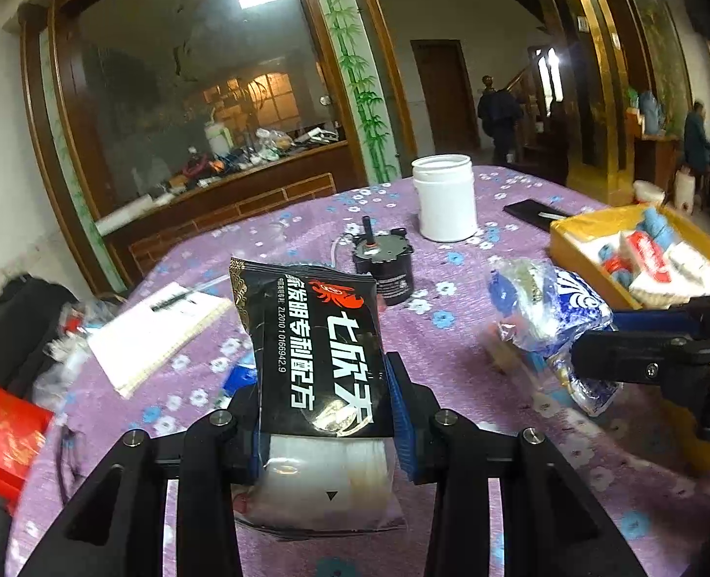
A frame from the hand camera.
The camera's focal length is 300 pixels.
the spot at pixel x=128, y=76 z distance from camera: 84.1 cm.
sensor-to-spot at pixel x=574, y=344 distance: 9.5 cm.
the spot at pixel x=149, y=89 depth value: 91.4 cm.
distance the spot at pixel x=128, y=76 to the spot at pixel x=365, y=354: 163.3 cm.
